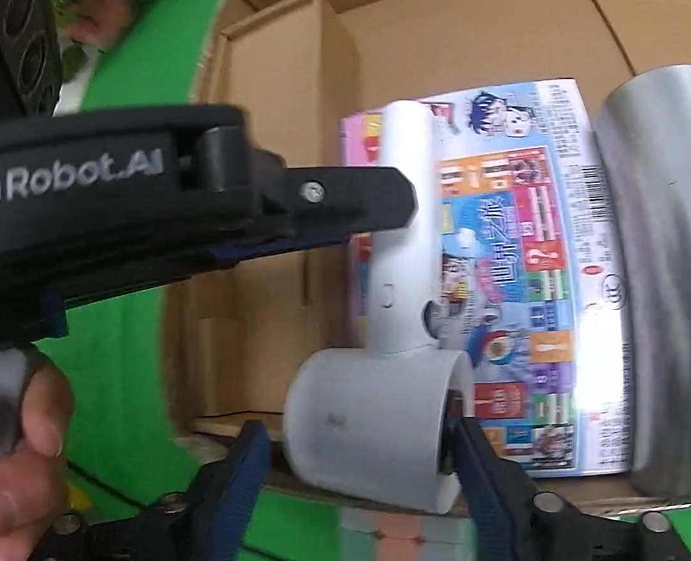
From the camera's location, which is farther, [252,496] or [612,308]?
[612,308]

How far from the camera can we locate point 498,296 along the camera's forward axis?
0.166 metres

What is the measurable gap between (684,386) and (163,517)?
165 mm

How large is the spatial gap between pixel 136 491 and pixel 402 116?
1.289ft

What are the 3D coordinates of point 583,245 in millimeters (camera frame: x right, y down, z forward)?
(106, -18, 152)

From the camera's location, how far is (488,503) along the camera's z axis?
0.079 m

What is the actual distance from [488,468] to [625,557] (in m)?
0.044

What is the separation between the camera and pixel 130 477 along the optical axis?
31.4 cm

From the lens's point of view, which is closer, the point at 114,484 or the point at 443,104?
the point at 443,104

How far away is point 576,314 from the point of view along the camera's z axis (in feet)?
0.489

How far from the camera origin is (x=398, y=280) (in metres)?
0.143

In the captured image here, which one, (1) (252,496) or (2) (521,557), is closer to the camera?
(2) (521,557)

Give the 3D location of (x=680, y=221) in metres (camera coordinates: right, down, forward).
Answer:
(0.120, -0.026, 0.102)

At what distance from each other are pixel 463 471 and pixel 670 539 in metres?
0.062

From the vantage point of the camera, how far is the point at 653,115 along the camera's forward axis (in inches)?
4.22

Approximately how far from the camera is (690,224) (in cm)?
9.8

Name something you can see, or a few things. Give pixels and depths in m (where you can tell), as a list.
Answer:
- box (484,31)
- colourful printed carton (535,240): 0.163 m

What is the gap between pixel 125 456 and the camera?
320 mm
